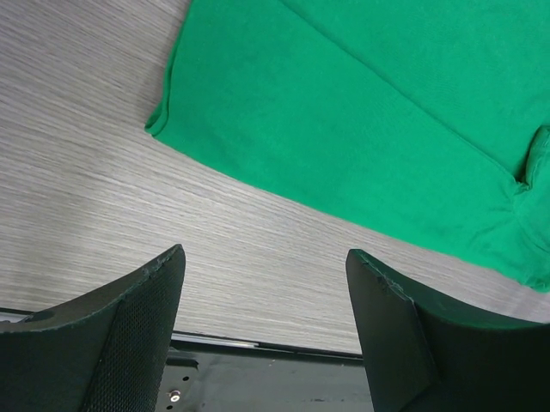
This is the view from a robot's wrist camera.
In image terms, is the green cloth at (394, 116) left of the end effector? (Y/N) -> N
how far ahead along the gripper direction is the green cloth at (394, 116)
Use mm. -> 159 millimetres
